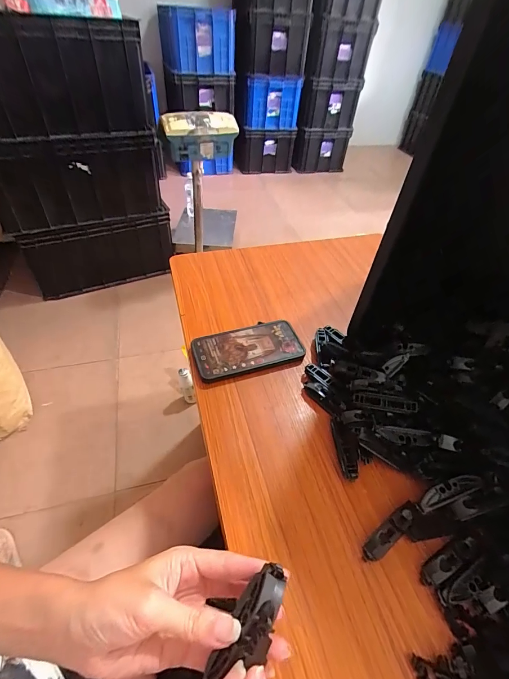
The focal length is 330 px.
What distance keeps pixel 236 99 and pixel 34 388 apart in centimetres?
218.8

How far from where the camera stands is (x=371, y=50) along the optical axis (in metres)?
2.022

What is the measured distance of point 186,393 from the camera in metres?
1.128

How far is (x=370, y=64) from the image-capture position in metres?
2.139

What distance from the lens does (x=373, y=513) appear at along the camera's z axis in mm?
361

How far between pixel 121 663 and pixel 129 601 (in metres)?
0.042

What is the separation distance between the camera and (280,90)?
207.9cm

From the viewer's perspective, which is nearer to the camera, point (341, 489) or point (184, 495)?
point (341, 489)

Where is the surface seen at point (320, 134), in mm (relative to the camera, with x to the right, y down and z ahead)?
(491, -1536, 2474)

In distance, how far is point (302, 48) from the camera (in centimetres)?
181.2

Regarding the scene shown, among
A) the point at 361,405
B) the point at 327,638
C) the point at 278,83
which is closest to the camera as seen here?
the point at 327,638

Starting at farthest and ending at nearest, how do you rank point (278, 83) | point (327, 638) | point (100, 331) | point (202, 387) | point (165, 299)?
point (278, 83) > point (165, 299) > point (100, 331) > point (202, 387) > point (327, 638)

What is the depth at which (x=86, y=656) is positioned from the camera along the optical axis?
0.653 feet

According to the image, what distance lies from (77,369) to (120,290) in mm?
580

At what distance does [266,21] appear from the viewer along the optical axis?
159.5 centimetres

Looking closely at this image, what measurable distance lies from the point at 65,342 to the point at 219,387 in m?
1.088

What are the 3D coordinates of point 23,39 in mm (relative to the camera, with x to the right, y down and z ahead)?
(-784, -1017, 1122)

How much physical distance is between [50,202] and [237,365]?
1.265 m

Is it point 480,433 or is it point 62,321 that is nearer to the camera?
point 480,433

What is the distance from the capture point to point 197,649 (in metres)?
0.212

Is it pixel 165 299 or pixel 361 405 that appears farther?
pixel 165 299

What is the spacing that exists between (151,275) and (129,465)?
3.386 feet

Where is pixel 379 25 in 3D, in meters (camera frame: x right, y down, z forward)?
(0.714, -1.793, 1.886)
